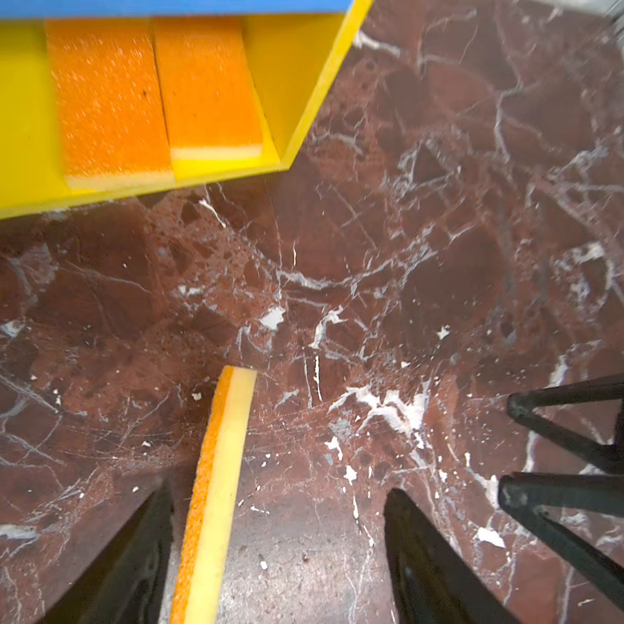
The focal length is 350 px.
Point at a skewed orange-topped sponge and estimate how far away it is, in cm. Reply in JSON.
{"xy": [115, 144], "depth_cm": 23.4}
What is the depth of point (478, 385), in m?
0.311
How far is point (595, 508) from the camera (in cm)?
14.0
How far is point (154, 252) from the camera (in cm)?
25.8
